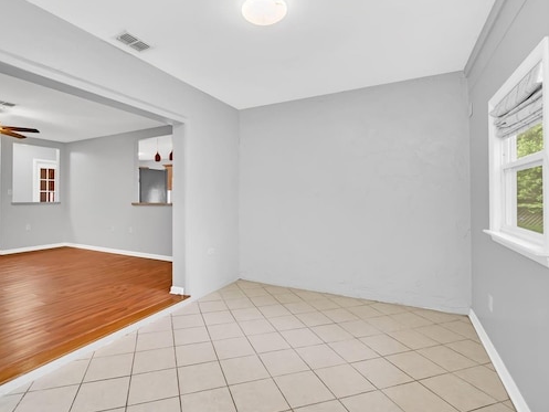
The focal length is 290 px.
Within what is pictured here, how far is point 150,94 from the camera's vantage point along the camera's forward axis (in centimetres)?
264

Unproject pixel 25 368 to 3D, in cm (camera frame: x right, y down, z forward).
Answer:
(-165, 107, 177)

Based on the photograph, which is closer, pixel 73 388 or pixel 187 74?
pixel 73 388

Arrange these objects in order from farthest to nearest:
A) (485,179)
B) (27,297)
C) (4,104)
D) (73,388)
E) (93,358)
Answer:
(4,104) → (27,297) → (485,179) → (93,358) → (73,388)

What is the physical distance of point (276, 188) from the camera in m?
3.95

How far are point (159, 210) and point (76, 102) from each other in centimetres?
225

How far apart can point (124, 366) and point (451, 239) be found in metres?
3.21

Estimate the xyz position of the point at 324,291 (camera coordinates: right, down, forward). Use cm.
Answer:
(60, 107, 375)

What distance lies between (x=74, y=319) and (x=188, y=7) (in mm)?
2822

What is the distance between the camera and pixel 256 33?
2.22m

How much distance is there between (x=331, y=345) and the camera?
96.7 inches

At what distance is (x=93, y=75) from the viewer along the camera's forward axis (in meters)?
2.10

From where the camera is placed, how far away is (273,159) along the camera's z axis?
3.95 metres

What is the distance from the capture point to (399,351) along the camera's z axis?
2.40 meters

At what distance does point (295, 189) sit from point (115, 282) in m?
2.74

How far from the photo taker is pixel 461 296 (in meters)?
3.17

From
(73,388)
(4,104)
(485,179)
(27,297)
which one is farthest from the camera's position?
(4,104)

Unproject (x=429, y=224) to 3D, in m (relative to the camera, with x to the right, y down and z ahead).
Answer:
(1.62, 0.19, 3.24)

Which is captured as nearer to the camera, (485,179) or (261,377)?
(261,377)

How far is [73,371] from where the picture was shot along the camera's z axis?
189 centimetres

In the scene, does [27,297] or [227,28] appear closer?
[227,28]

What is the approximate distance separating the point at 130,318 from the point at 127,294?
0.77 m

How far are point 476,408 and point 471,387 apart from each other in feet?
0.68
